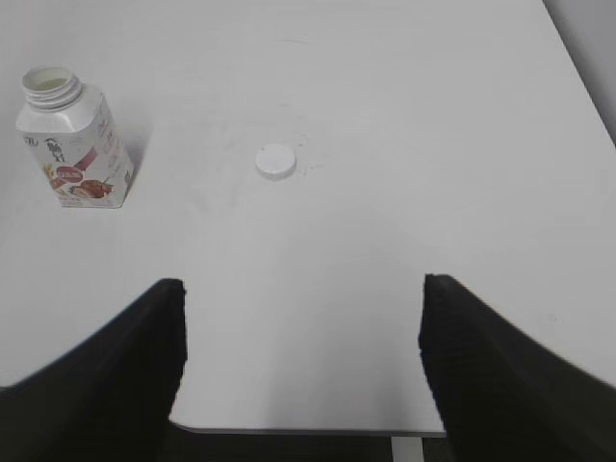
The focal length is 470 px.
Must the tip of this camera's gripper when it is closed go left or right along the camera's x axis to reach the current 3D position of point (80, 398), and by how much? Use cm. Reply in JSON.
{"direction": "left", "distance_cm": 3.3}

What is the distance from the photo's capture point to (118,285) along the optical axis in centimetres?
38.3

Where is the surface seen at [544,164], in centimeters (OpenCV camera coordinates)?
(23.0, -4.8, 46.6)

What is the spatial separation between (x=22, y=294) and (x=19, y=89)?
0.263 metres

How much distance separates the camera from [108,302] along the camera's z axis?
0.375 metres

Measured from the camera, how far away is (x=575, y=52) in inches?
23.74

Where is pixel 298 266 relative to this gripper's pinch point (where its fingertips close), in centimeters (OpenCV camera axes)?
(-0.8, 1.9, 27.4)

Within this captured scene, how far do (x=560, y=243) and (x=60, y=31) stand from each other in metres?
0.607

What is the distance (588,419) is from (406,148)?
42.9 centimetres

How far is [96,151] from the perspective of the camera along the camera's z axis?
380 mm

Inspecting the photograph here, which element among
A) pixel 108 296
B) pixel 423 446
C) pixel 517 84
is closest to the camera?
pixel 423 446

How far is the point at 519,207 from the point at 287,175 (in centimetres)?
21.6

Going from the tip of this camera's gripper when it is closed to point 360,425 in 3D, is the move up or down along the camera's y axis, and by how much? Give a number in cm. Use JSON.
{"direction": "down", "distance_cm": 11.9}

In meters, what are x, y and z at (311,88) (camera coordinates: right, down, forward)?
(0.001, -0.141, 0.531)

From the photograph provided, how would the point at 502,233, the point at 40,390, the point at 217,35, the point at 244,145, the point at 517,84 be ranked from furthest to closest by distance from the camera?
the point at 217,35 → the point at 517,84 → the point at 244,145 → the point at 502,233 → the point at 40,390

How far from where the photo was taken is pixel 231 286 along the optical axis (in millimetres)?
384

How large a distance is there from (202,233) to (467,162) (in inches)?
10.38

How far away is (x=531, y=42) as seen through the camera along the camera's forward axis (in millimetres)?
584

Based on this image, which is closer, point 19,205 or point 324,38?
point 19,205

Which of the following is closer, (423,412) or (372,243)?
(423,412)

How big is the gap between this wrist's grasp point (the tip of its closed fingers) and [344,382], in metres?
0.240

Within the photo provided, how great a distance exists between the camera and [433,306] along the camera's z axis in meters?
0.110

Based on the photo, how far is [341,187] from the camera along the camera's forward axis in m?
0.447

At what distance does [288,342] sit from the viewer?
1.169 ft

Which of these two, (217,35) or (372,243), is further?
(217,35)

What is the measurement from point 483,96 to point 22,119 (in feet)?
1.455

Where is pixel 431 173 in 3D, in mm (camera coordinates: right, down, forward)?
(118, -39, 458)
